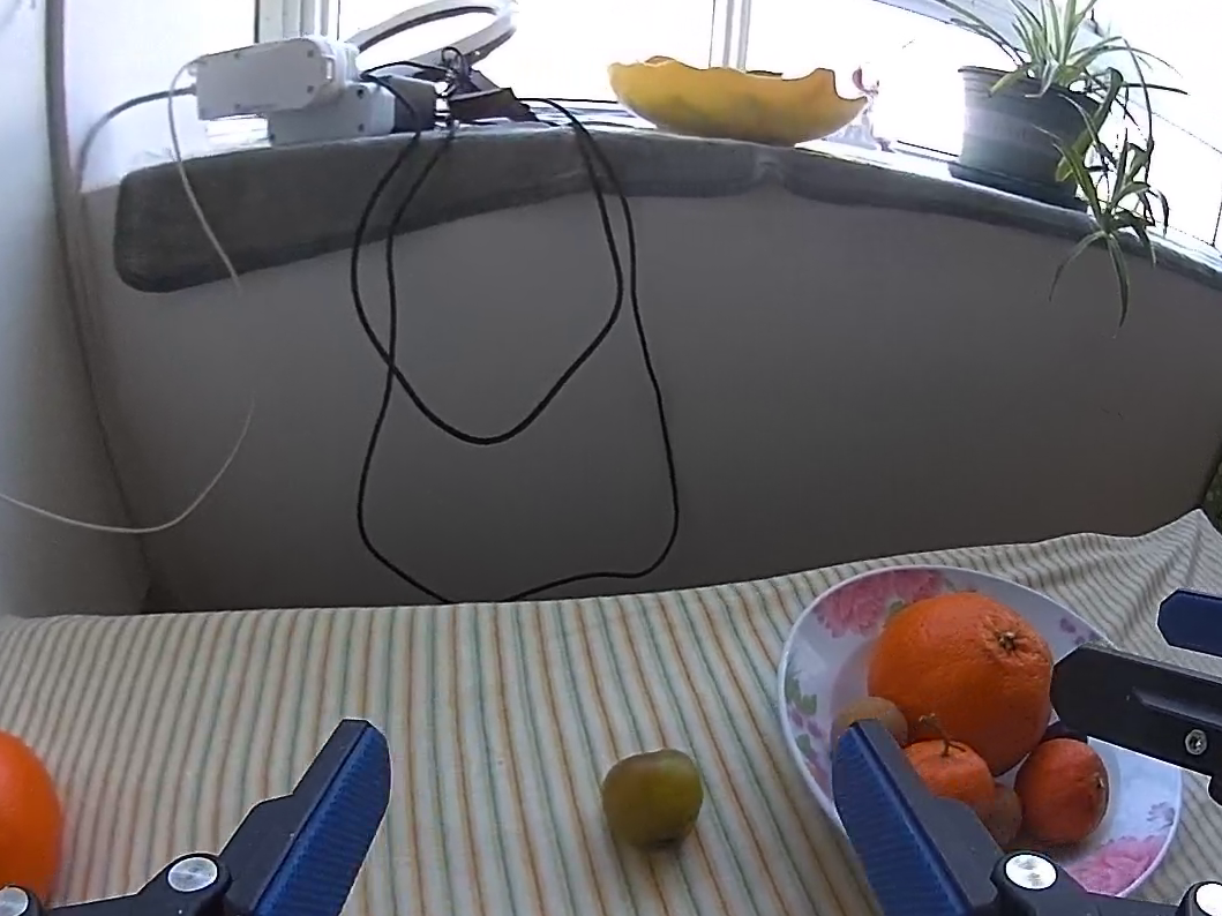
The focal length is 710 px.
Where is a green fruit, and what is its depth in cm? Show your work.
Position in the image: (654, 791)
Edges: (602, 806), (703, 791)
Apparent span = √((703 − 602)² + (806 − 791)²) = 102 px
Actual span ≈ 3.2 cm
Distance = focal length × actual span / apparent span = 710 × 3.2 / 102 = 22.3 cm
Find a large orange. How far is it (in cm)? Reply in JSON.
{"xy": [961, 661], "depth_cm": 21.8}
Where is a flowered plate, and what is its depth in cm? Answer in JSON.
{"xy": [827, 646], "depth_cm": 27.1}
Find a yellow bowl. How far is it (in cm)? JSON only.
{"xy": [712, 104], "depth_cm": 41.6}
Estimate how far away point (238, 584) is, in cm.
50.0
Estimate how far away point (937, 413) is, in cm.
54.4
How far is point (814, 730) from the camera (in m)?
0.234
